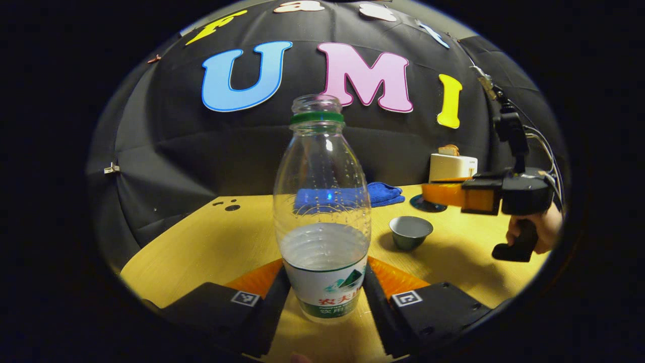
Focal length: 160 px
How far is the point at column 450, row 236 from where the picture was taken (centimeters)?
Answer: I'd estimate 25.4 cm.
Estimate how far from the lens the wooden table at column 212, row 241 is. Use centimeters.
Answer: Its depth is about 28.3 cm.
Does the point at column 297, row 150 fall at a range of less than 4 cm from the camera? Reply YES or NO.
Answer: NO.
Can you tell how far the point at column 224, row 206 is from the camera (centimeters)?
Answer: It's 47.9 cm away.
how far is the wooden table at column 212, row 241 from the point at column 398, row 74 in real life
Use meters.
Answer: Close to 0.820 m.
